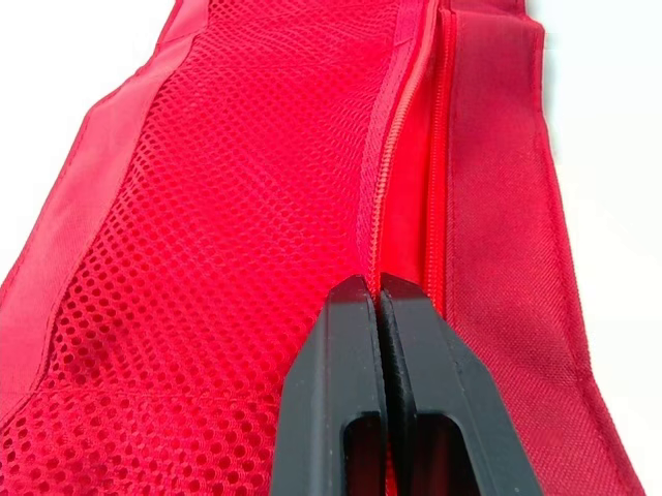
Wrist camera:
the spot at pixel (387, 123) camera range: 12.0 cm
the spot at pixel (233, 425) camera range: 9.5 cm
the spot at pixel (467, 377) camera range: 6.2 cm
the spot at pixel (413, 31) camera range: 14.3 cm
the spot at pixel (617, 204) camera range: 12.1 cm
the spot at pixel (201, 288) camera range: 11.6 cm
